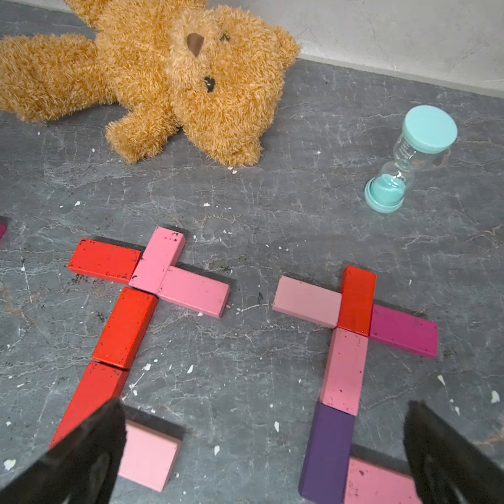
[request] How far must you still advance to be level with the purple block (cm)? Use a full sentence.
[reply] The remaining forward travel before the fingers are even with the purple block is 6.6 cm.
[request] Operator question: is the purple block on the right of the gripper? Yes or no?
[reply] Yes
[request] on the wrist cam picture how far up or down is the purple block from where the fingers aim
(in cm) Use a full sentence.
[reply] Viewed through the wrist-mounted camera, the purple block is displaced vertically from the gripper's boresight by 13.6 cm down.
